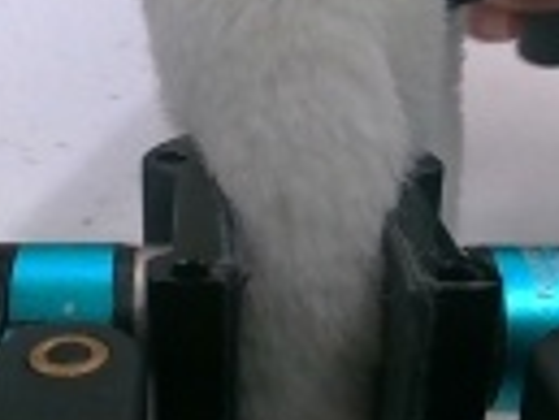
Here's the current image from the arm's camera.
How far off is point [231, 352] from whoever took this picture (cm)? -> Maybe 8.6 cm.
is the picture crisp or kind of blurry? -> kind of blurry
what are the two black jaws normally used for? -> they're used to grip and hold things.
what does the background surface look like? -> a plain, whitish surface
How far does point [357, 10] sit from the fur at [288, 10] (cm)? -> About 0.7 cm.
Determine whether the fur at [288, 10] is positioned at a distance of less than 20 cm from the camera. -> Yes.
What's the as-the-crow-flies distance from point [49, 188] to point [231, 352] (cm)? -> Close to 23.1 cm.
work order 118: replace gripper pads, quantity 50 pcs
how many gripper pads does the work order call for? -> 50 pcs
